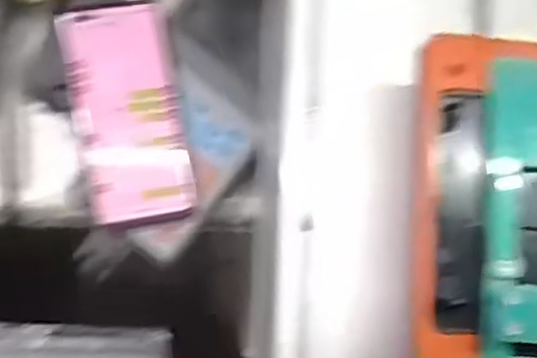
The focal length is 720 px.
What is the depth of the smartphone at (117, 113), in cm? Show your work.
Edges: (106, 6), (148, 224)
Physical size across the line of sight ≈ 16.5 cm
Apparent size = √((148 − 106)² + (224 − 6)²) = 222 px
Depth = focal length × physical size / apparent size = 720 × 16.5 / 222 = 53.5 cm
